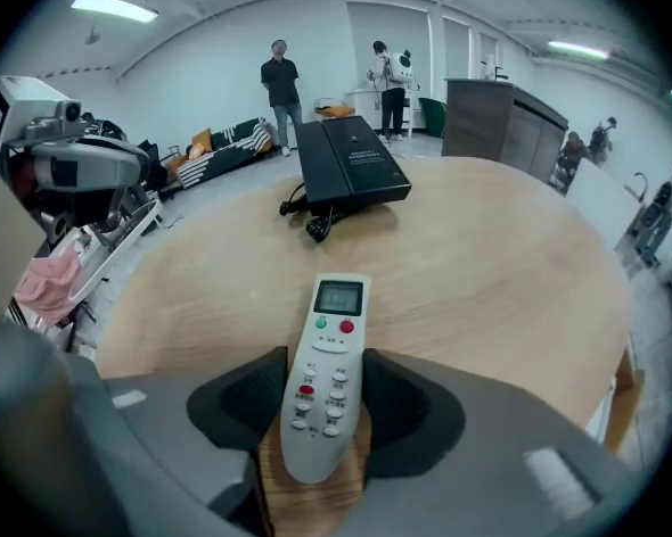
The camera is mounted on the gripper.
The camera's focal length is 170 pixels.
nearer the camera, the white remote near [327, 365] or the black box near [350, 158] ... white remote
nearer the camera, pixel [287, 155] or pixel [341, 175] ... pixel [341, 175]
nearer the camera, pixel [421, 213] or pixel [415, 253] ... pixel [415, 253]
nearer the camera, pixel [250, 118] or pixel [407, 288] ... pixel [407, 288]
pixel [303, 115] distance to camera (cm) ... 225.5
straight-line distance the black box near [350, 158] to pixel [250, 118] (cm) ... 339.3
